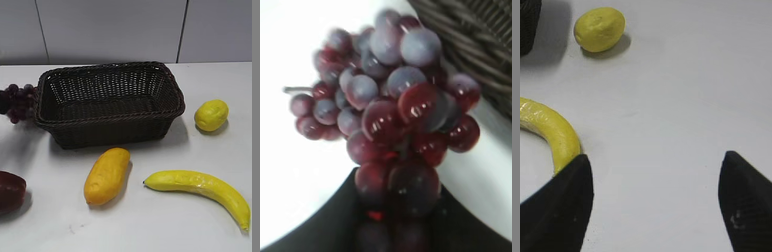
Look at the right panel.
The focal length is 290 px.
### Quick one: depth of the lemon at (600, 28)? [m]
The lemon at (600, 28) appears at a camera distance of 0.469 metres.

### the lemon at (600, 28), width
[m]
Edge to edge, the lemon at (600, 28) spans 0.090 metres.

### How far from the camera would you say the banana at (533, 124) is? [m]
The banana at (533, 124) is at a depth of 0.370 metres.

### I'm wondering how far the banana at (533, 124) is from the lemon at (600, 28). [m]
The actual distance between the lemon at (600, 28) and the banana at (533, 124) is close to 0.190 metres.

